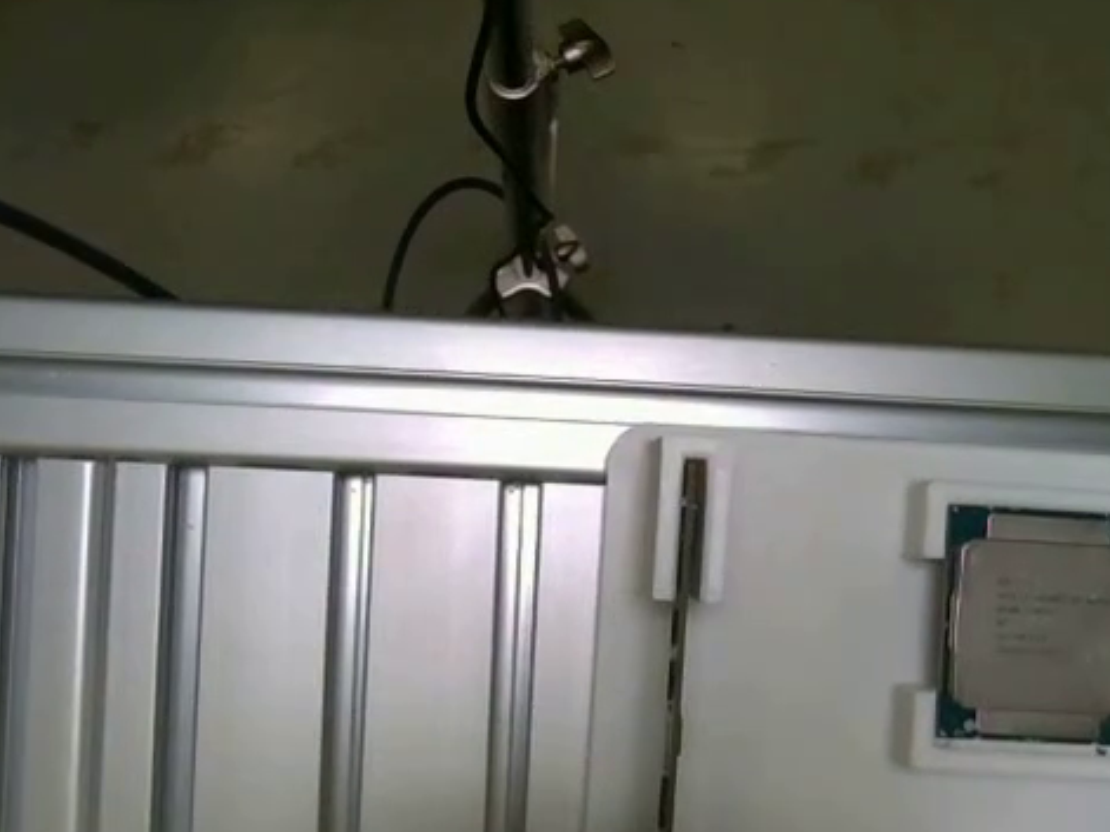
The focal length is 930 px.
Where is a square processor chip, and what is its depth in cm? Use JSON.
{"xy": [1045, 583], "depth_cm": 20.2}
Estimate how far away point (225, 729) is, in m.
0.217
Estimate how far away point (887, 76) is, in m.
1.109
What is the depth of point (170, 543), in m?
0.218
